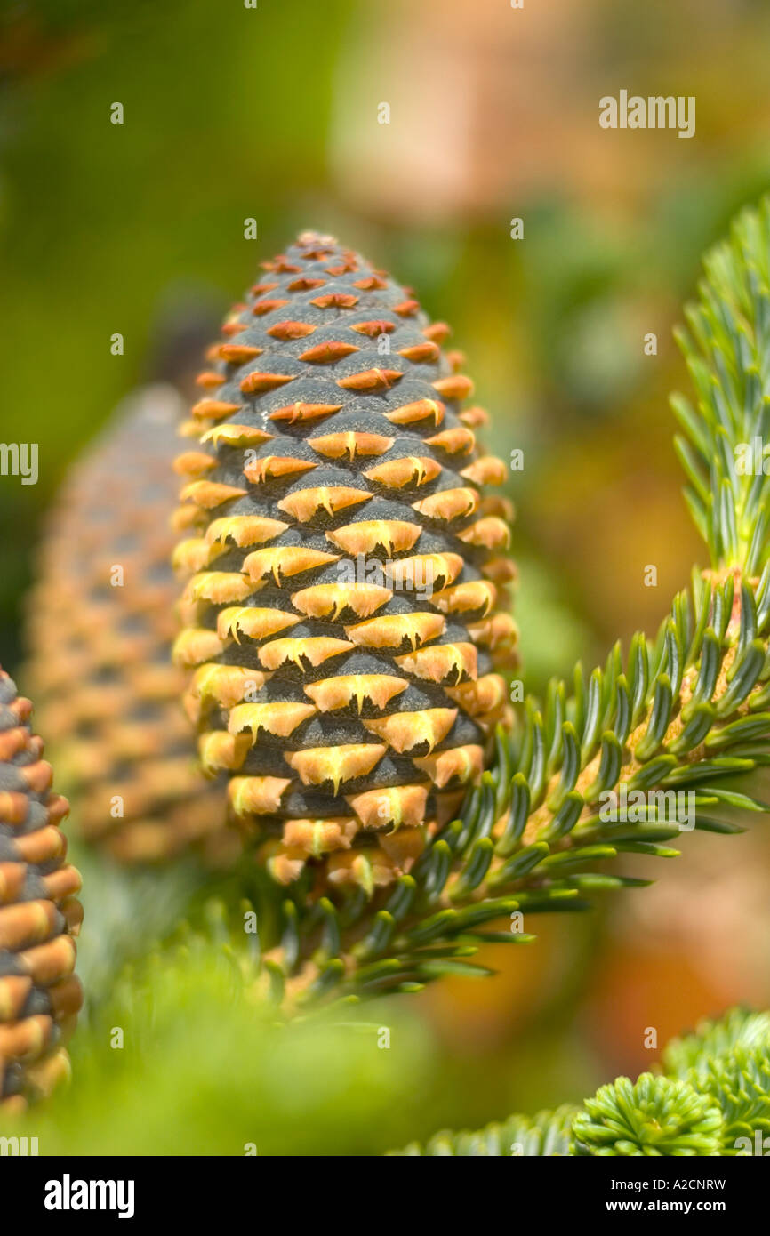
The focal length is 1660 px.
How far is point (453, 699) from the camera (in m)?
0.218
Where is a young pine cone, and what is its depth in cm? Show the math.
Position in the image: (339, 570)
Edges: (324, 238), (354, 881)
Span in the image = sqrt((354 - 324)**2 + (881 - 238)**2) = 644 px
True span ~ 8.3 cm
Depth = focal length * true span / span in the image = 1660 * 8.3 / 644 = 21.4 cm
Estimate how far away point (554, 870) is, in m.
0.220
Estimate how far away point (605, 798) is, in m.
0.218
